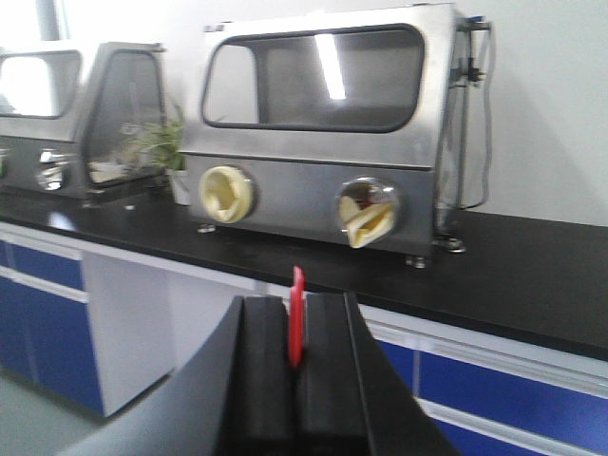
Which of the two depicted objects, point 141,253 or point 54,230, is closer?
point 141,253

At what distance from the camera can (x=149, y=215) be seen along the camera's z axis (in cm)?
150.4

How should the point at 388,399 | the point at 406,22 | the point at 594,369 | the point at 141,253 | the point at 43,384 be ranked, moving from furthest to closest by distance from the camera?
the point at 43,384 > the point at 141,253 > the point at 406,22 > the point at 594,369 > the point at 388,399

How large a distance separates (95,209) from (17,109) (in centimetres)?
53.8

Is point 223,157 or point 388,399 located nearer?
point 388,399

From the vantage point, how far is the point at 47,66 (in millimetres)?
1725

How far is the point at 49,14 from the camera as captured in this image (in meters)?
2.677

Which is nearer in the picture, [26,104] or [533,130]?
[533,130]

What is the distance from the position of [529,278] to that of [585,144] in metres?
0.555

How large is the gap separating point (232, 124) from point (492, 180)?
2.709 ft

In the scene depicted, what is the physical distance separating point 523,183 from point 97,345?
1407 mm

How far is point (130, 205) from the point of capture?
161.0 cm

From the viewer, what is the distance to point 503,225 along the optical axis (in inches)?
52.25

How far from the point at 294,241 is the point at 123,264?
645 millimetres

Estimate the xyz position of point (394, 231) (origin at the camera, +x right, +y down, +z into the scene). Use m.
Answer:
(0.230, 0.053, 1.052)

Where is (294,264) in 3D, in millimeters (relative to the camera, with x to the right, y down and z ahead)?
(7, 132, 1085)

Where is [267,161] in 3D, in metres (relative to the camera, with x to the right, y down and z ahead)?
(-0.061, -0.115, 1.154)

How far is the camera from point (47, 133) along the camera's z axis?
1606 millimetres

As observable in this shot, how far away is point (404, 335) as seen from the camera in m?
0.923

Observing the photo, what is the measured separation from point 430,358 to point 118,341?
1075mm

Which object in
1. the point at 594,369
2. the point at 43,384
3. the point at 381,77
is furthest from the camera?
the point at 43,384

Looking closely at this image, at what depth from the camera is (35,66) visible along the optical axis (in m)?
1.767

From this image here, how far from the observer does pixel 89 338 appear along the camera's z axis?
149.4 centimetres
